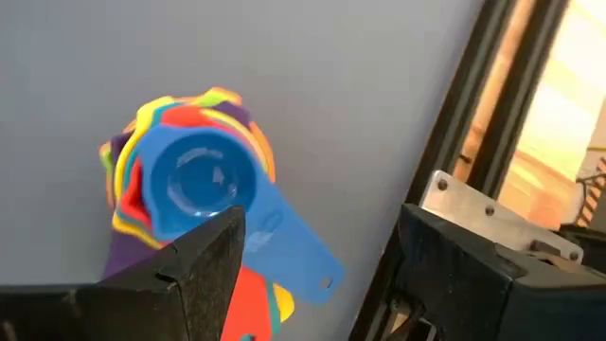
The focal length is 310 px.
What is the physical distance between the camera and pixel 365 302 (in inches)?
10.62

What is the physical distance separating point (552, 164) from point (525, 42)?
12.6cm

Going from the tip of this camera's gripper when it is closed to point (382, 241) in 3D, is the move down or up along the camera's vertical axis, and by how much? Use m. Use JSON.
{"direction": "down", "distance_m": 0.043}

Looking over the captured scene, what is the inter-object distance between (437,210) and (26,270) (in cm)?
30.5

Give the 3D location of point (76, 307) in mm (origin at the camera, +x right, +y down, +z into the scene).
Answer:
(-26, 15, 35)

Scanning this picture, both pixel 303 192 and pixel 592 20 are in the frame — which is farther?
pixel 592 20

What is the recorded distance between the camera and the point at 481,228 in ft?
0.90

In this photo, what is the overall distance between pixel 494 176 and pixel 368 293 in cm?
16.0

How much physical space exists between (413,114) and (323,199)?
113 mm

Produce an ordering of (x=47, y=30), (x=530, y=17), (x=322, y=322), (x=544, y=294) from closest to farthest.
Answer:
(x=544, y=294), (x=47, y=30), (x=322, y=322), (x=530, y=17)

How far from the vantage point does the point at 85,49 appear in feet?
0.68

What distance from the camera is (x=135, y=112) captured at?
0.22 meters

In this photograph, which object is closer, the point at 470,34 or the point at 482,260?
the point at 482,260

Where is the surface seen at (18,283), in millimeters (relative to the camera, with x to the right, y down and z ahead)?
(-186, 73, 202)

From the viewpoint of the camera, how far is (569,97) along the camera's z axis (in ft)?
1.04

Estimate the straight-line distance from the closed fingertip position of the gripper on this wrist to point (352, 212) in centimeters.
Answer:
16.1

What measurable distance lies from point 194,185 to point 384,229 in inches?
6.90

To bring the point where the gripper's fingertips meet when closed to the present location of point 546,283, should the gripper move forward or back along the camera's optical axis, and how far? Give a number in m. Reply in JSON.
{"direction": "back", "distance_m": 0.050}

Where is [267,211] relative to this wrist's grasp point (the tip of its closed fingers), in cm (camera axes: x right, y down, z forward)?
(-3.0, 0.4, 6.8)

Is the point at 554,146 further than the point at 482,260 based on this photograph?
Yes

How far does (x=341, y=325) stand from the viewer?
0.873 ft

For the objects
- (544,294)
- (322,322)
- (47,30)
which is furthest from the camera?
(322,322)

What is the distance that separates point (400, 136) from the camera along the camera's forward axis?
27.6 cm

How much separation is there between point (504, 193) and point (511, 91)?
9.8 centimetres

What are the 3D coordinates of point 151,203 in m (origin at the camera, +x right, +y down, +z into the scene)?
(-0.074, 0.016, 0.154)

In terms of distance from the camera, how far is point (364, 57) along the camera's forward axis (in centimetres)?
26.5

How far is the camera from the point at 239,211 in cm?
10.0
